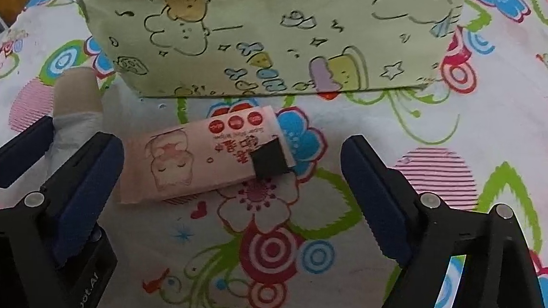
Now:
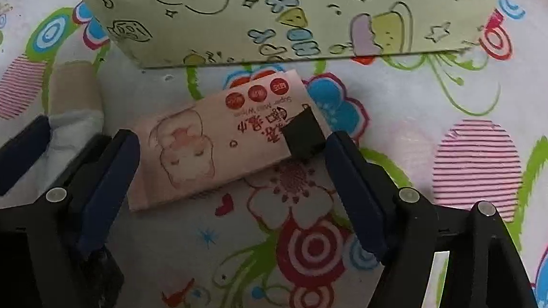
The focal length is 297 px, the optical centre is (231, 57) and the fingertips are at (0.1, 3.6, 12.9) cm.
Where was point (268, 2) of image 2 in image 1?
[238, 47]
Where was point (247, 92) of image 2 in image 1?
[227, 121]
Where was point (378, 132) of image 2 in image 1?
[334, 157]
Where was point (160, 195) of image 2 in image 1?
[146, 194]
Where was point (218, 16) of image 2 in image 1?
[200, 57]
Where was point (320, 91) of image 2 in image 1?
[286, 121]
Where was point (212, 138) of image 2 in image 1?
[193, 153]
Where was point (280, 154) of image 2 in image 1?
[247, 173]
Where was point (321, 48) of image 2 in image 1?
[287, 85]
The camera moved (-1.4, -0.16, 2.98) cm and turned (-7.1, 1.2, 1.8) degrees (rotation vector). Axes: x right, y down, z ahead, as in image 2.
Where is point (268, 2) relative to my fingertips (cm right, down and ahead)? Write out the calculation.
Match in image 1: (238, 47)
Lens distortion: small
Corrected for the turn = (238, 47) rotated by (7.1, -1.2, -1.8) degrees = (231, 10)
Disparity in x = 231 − 268 = -37 px
Pixels from centre = 231 − 231 = 0 px
Depth = (focal length × move right − pixels from centre × move ahead) ÷ disparity = (297 × (-1.4) − 0 × 2.98) ÷ (-37) = (-415.8 − 0) ÷ (-37) = -415.8 ÷ (-37) = 11.2 cm
Right of the camera = (x − centre x) × depth ÷ focal length = (268 − 231) × 11.2 ÷ 297 = 1.4 cm
Down from the camera = (y − centre y) × depth ÷ focal length = (2 − 57) × 11.2 ÷ 297 = -2.1 cm
Offset = (right, down, depth) − fingertips = (1.4, -2.1, 11.2) − (0.1, 3.6, 12.9) = (1.3, -5.7, -1.7) cm
Between the fingers? no
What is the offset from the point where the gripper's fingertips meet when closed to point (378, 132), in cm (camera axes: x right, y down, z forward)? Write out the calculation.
Match in image 1: (334, 157)
Lens distortion: too large to triangulate
Depth ≈ 11.8 cm
Right of the camera ≈ 6.6 cm
Down from the camera ≈ 3.4 cm
Offset = (right, down, depth) − fingertips = (6.6, 3.4, 11.8) − (0.1, 3.6, 12.9) = (6.5, -0.2, -1.1) cm
Between the fingers? no
